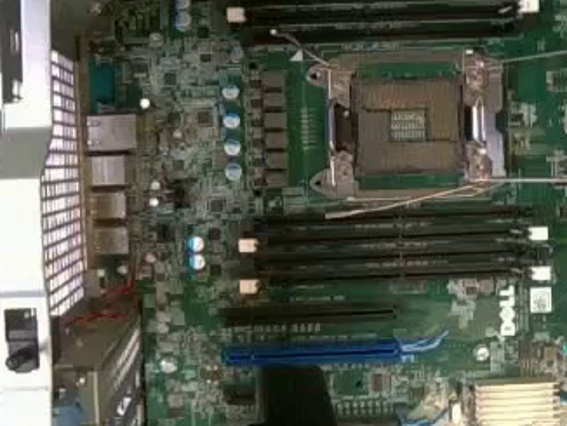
Query: Looking at the picture, what's the actual width of the CPU socket @ 411,115 in cm? Round it. Say it as you would aloud.
Result: eight centimetres
Query: At what distance from the camera does the CPU socket @ 411,115 appear in cm? Round it. Say it as you would aloud.
Result: thirty-five centimetres
